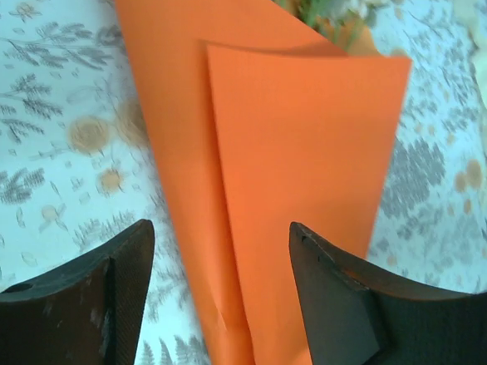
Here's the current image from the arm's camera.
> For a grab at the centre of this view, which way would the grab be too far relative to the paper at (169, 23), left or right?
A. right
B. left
A
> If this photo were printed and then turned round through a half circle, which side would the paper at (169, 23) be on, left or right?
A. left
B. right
B
